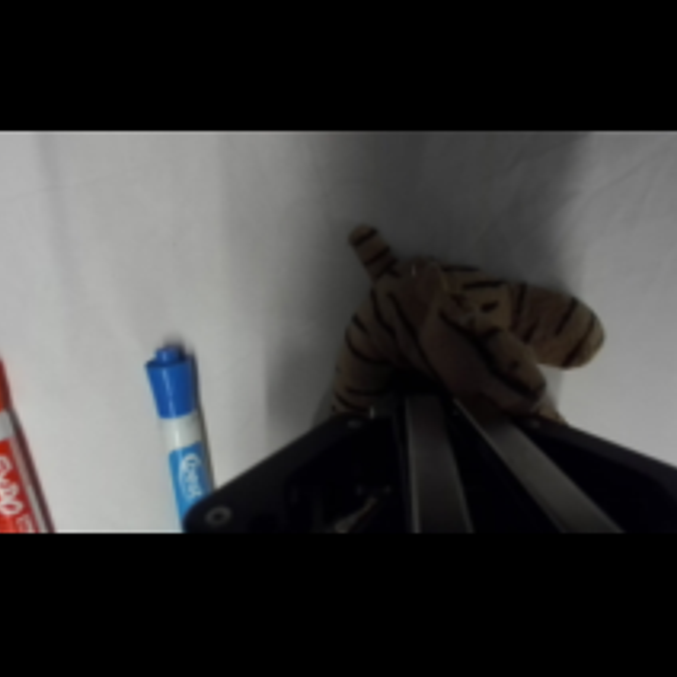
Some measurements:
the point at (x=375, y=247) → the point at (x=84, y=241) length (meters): 0.121
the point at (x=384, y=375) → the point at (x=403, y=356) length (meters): 0.013
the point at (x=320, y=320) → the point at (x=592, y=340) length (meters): 0.110
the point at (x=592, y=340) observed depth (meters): 0.154
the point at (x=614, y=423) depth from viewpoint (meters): 0.176
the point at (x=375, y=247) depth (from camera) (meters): 0.156
